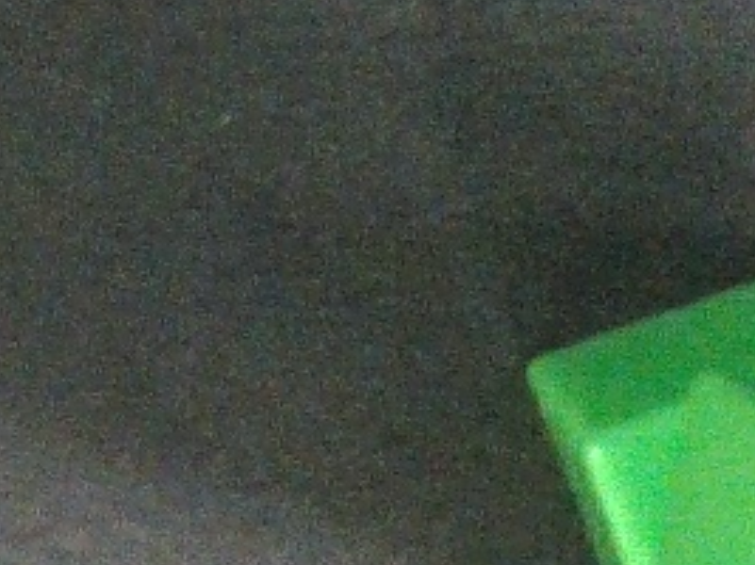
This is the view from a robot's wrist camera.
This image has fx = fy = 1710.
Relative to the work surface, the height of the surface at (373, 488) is 0 millimetres.
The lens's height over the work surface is 157 millimetres.
